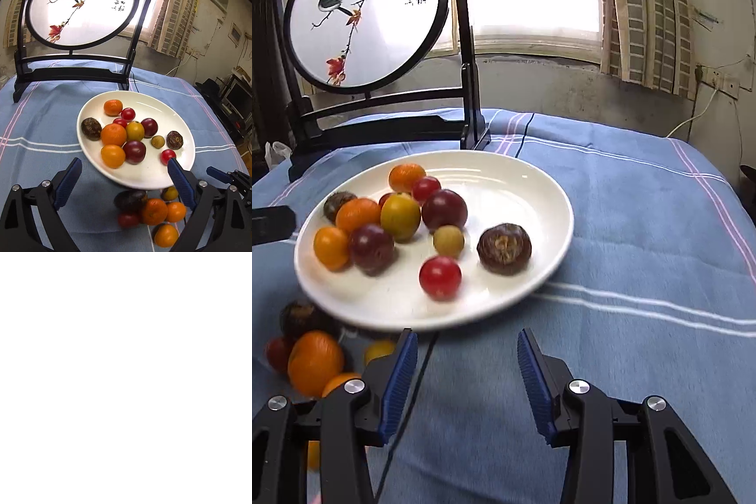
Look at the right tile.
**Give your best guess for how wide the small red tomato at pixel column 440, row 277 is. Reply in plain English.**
The real-world width of the small red tomato at pixel column 440, row 277 is close to 3.0cm.

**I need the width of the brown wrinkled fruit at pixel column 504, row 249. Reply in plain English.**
Edge to edge, the brown wrinkled fruit at pixel column 504, row 249 spans 4.0cm.

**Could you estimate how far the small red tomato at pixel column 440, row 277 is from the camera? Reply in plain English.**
The small red tomato at pixel column 440, row 277 appears at a camera distance of 17.9cm.

